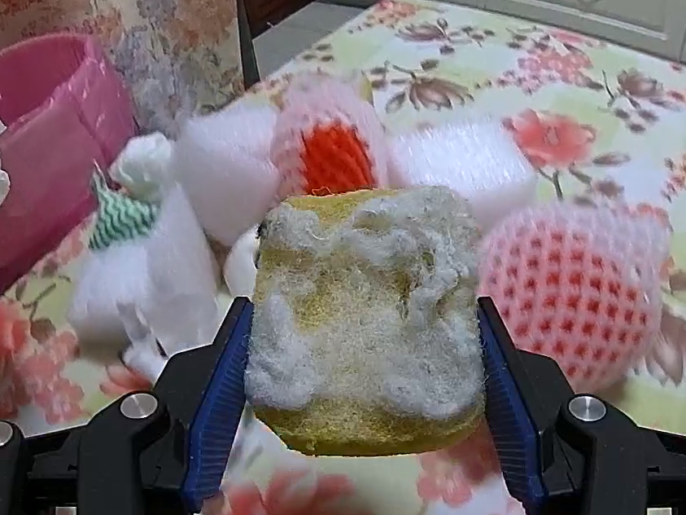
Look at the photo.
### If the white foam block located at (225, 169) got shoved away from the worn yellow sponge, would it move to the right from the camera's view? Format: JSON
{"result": "no"}

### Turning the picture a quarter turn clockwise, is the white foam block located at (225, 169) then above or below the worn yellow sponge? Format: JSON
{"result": "above"}

